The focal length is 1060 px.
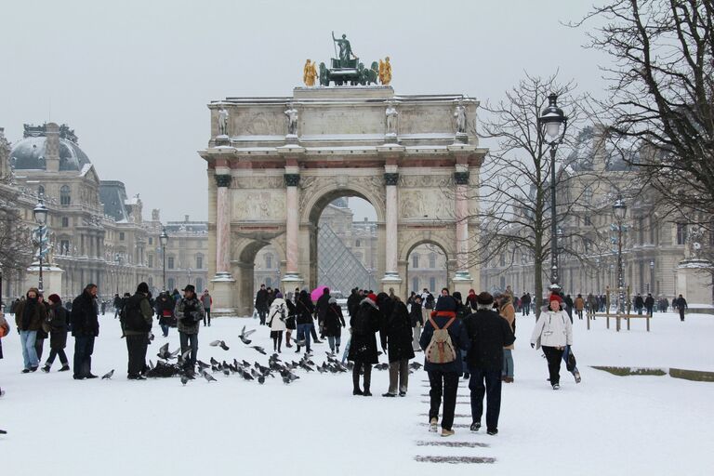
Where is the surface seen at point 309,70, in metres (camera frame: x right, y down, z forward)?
(-2.20, -7.73, 48.81)

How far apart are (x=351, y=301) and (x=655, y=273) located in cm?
5721

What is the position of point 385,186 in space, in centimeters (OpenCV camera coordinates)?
(124, -226, 4644)

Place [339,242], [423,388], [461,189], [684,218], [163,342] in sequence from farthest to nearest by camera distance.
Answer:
[339,242], [461,189], [163,342], [684,218], [423,388]

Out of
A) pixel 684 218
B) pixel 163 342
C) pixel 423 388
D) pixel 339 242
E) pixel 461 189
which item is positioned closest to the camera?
pixel 423 388

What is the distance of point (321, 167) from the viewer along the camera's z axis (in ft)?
154

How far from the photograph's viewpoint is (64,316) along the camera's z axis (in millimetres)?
18688

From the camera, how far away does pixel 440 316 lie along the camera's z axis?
1147 centimetres

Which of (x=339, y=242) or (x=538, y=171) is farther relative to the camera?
(x=339, y=242)

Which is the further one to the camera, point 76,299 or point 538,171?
point 538,171

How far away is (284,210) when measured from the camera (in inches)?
1853

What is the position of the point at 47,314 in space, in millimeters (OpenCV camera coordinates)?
(-5504, 1366, 18875)

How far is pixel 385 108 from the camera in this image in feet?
153

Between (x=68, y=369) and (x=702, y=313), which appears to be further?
(x=702, y=313)

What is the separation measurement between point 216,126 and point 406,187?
8.86m

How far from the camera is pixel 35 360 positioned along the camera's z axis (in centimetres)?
1897

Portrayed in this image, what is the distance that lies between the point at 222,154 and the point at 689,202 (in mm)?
29585

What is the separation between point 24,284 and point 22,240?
1208 inches

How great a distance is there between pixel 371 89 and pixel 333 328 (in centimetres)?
2616

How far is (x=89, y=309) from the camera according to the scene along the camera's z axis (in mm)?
17688

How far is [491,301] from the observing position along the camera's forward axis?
455 inches

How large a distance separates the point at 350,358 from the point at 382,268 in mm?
32650

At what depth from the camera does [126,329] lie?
1728 centimetres
